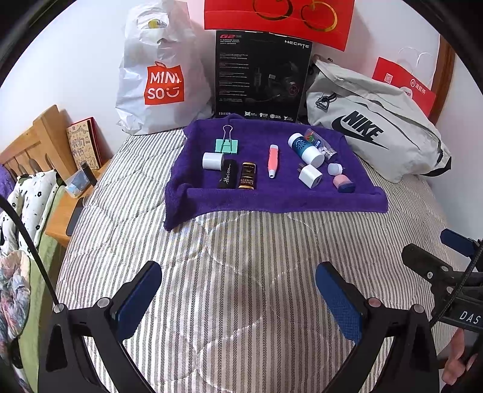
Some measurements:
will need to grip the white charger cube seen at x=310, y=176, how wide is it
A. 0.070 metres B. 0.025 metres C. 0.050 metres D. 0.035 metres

D.

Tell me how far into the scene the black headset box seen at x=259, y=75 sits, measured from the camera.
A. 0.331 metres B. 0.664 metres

A.

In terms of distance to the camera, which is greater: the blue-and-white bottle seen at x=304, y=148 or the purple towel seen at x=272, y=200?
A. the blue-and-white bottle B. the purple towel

A.

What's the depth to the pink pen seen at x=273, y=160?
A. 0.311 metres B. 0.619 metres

A.

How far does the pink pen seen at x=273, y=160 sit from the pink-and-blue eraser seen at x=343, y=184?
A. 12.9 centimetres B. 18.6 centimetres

A.

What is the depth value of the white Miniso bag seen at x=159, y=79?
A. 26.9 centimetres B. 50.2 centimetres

A.

